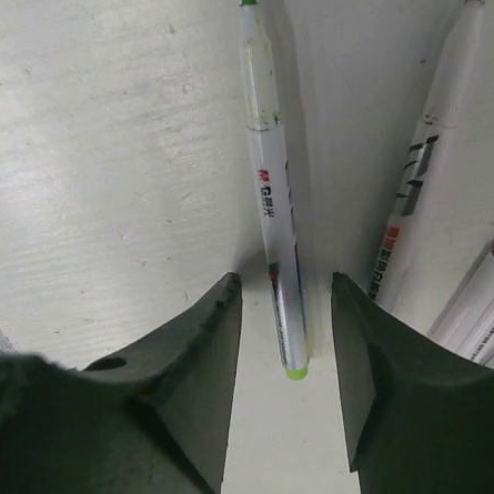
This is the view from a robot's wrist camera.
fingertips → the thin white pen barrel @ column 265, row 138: 2 in
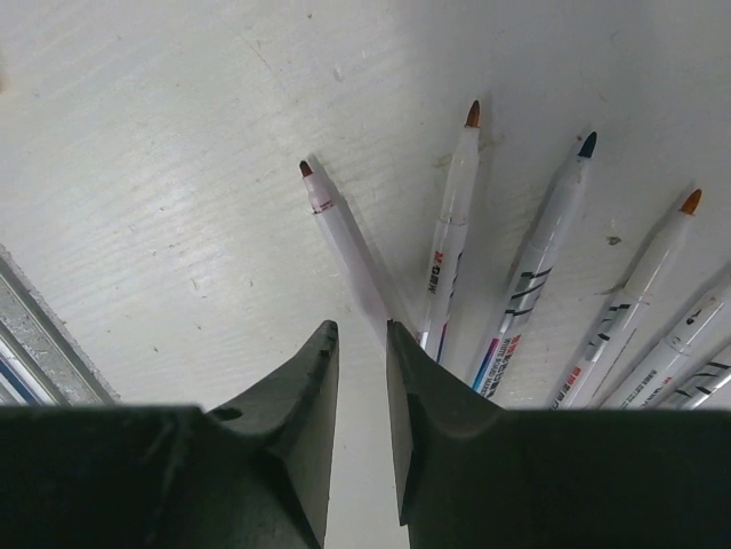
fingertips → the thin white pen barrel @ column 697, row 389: 5 in
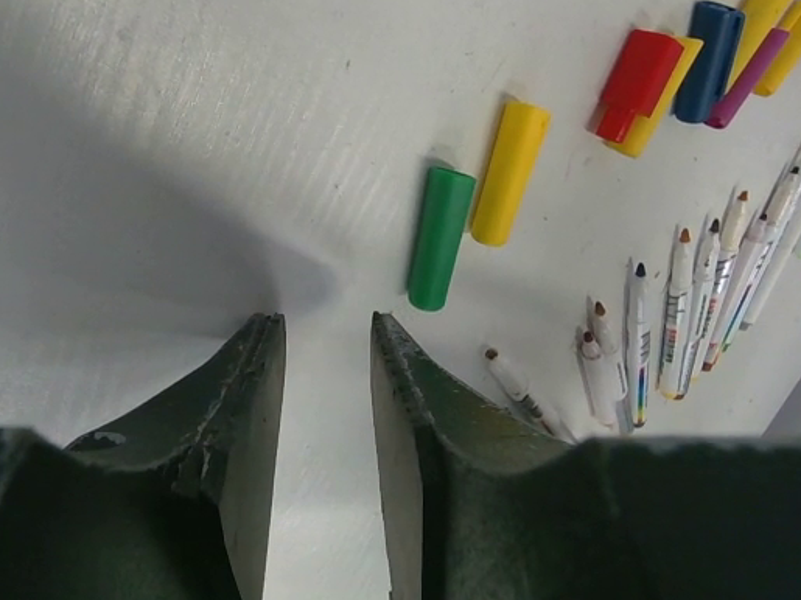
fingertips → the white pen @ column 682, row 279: 9 in
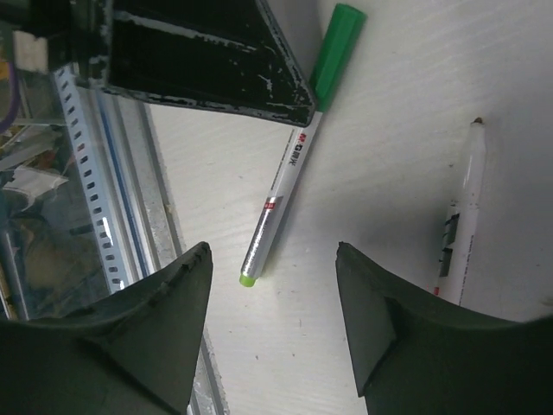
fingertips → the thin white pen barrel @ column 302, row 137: 2 in
